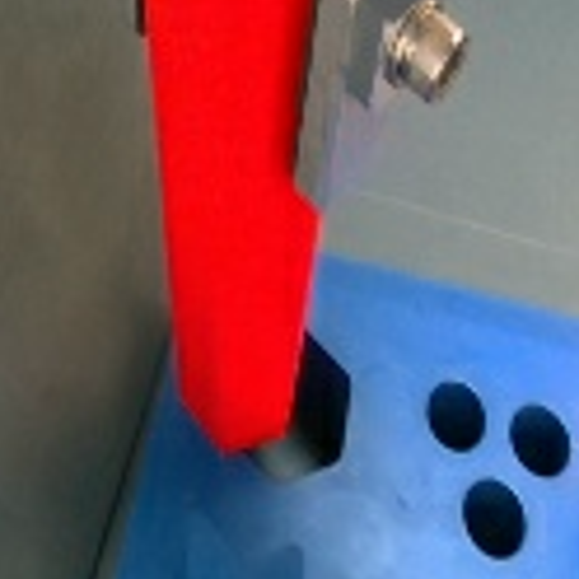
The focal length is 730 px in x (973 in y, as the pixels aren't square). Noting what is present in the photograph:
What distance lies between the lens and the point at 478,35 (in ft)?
1.281

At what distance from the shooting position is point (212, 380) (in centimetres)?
19.9

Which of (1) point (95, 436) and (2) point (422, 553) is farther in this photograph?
(1) point (95, 436)

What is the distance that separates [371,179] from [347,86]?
0.751 feet

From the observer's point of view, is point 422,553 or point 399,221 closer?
point 422,553

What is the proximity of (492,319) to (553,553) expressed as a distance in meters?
0.060

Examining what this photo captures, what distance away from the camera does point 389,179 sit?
34.9 cm

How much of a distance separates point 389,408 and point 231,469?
54mm

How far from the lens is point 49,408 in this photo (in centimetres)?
25.5

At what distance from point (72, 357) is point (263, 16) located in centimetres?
17.4

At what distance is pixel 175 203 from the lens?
160 millimetres

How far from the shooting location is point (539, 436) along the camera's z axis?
26.1 centimetres

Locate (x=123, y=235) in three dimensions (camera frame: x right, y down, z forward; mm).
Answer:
(-67, -16, 289)

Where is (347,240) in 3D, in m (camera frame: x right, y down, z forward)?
(0.025, -0.017, 0.334)

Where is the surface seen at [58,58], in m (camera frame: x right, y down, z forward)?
(-0.090, -0.067, 0.272)

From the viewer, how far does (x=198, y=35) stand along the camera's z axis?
12.3cm

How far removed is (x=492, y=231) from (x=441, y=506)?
0.133 m

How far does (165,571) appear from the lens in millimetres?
222

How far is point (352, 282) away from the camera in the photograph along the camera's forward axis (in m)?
0.265

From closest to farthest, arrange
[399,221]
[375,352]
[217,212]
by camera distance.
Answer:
[217,212], [375,352], [399,221]

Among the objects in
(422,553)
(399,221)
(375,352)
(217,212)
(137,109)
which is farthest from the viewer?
(399,221)

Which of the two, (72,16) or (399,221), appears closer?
(72,16)

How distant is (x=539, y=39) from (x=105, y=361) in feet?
0.847
